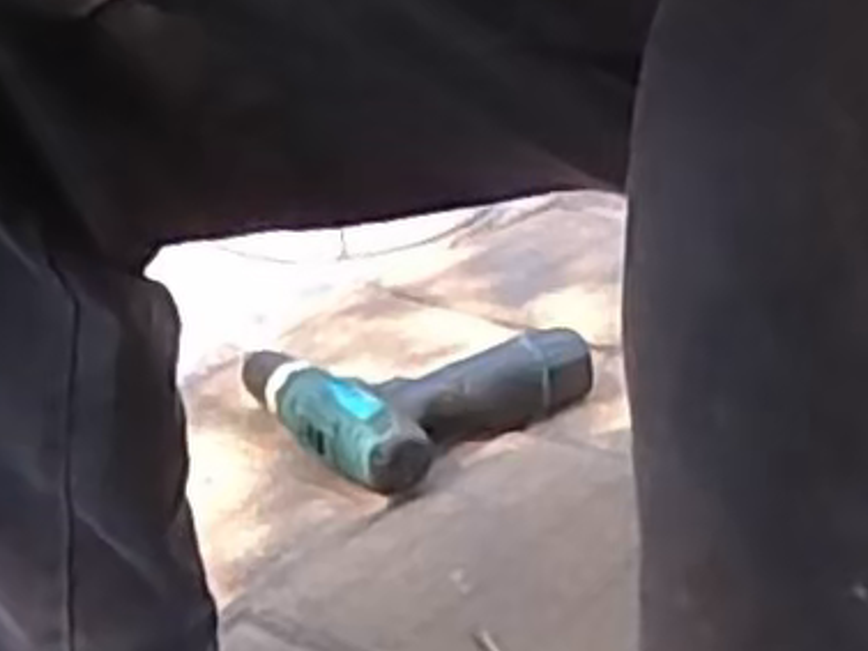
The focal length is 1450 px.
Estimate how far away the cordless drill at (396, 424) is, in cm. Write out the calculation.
Edge pixels: (244, 389), (594, 364)
Real size ~ 23.8 cm
Size in the image = sqrt((594 - 244)**2 + (389 - 364)**2) = 351 px
Depth = focal length * real size / size in the image = 1450 * 23.8 / 351 = 98.3 cm
